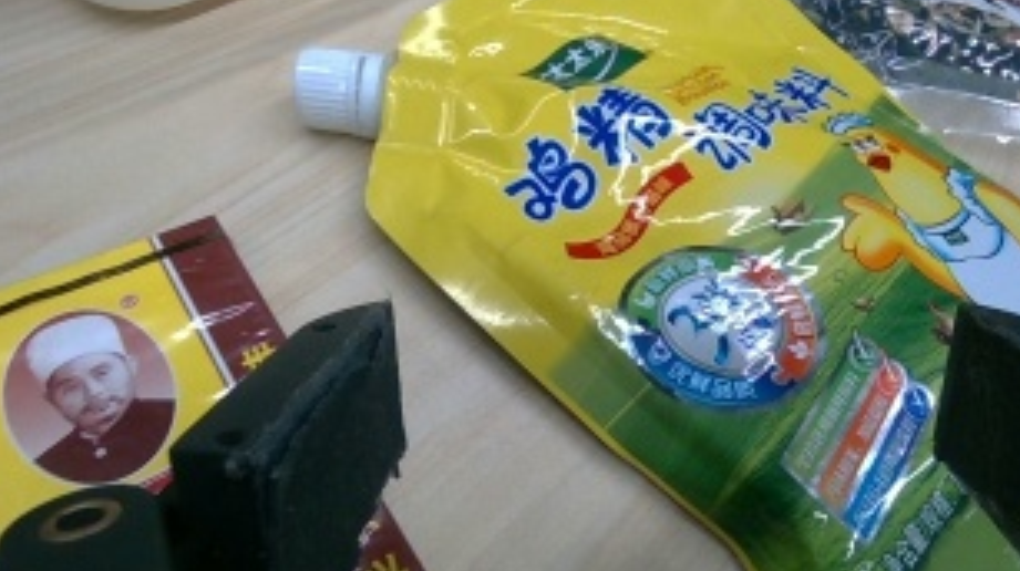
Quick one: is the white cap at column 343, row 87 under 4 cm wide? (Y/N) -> Y
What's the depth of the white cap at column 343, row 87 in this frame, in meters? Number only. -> 0.172
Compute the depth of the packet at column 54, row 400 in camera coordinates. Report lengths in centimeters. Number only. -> 11.1
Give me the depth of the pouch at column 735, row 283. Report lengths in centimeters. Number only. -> 15.5
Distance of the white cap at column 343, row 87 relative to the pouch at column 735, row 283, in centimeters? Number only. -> 10.4
